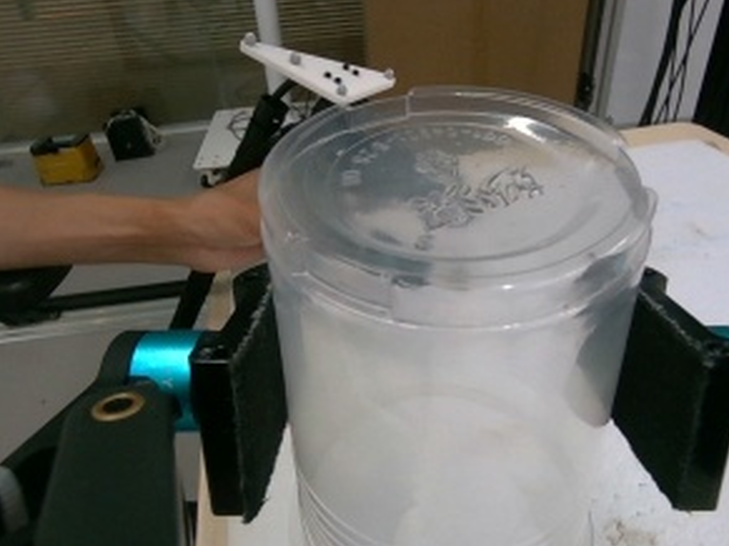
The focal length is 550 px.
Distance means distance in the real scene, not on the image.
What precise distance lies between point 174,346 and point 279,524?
208mm

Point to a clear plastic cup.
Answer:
[454,349]

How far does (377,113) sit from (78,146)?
2465 millimetres

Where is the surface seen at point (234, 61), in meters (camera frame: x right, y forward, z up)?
(-0.590, 2.493, 0.963)

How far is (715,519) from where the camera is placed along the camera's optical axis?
0.238 metres

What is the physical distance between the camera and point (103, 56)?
2.352 metres

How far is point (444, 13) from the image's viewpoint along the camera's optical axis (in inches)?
70.90

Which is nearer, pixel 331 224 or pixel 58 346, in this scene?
pixel 331 224

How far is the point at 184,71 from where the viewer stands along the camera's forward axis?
8.105 feet

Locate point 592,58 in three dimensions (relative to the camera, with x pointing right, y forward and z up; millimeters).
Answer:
(843, 1972, 792)

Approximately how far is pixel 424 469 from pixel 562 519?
0.031m

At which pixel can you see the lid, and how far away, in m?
[457,199], 0.078 m

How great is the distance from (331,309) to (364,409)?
1.6cm

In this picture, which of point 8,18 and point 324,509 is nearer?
point 324,509

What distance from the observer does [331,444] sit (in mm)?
85

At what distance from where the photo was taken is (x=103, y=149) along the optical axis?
2.528m

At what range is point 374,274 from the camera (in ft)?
0.216

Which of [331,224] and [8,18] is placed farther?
[8,18]

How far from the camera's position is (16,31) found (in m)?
2.228
